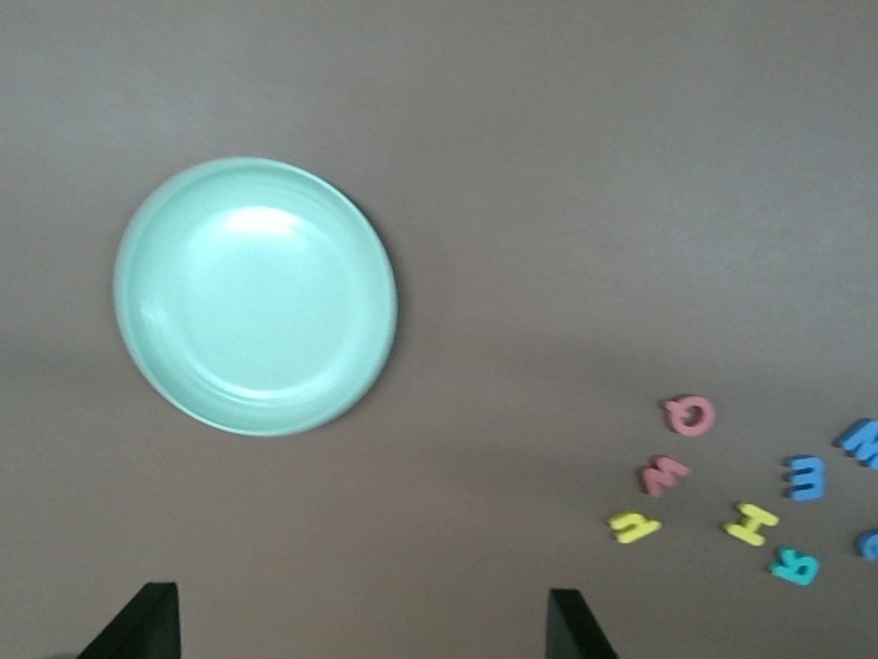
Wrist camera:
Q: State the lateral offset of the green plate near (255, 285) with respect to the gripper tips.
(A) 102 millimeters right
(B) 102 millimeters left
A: (B)
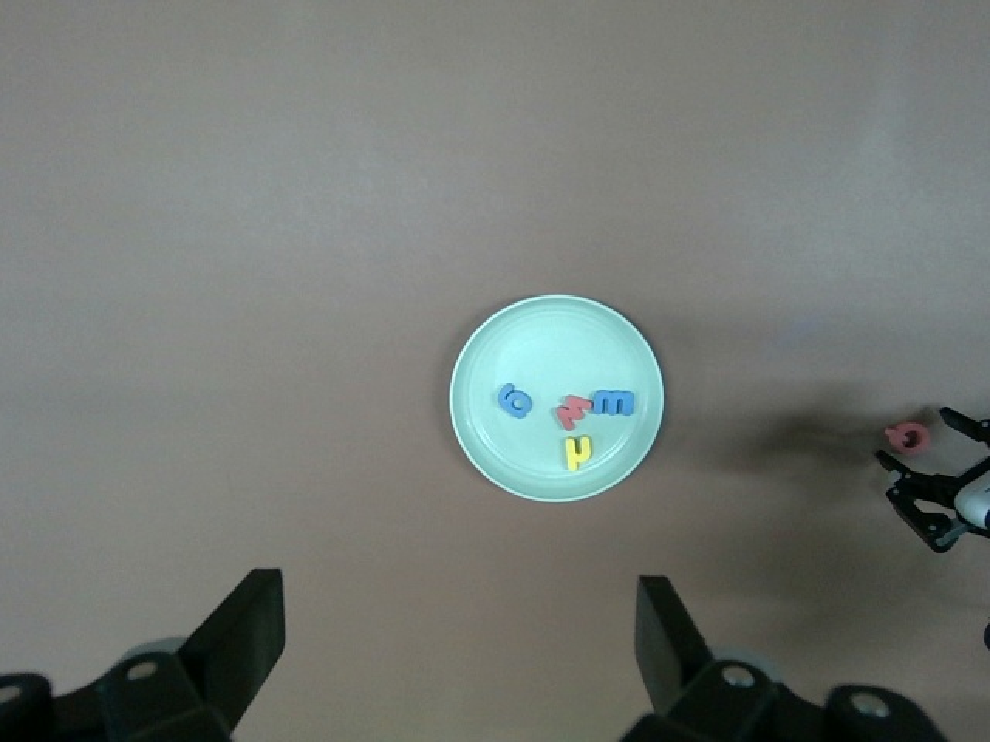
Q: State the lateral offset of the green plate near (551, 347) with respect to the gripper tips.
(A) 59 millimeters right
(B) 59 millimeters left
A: (A)
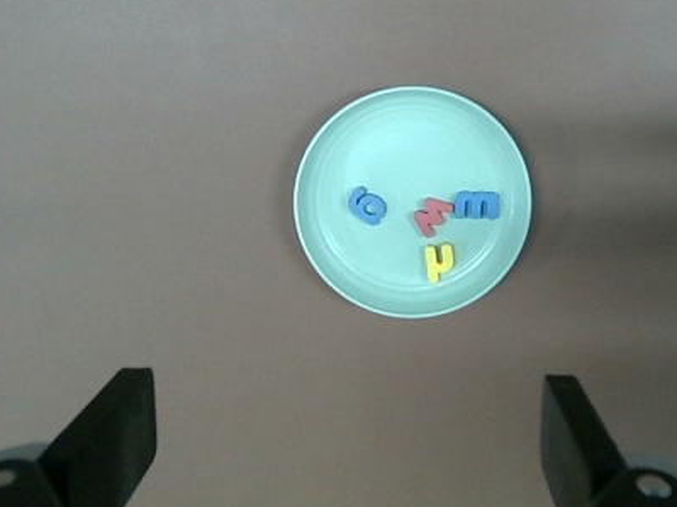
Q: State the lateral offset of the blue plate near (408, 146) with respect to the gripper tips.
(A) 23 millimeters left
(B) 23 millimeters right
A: (B)
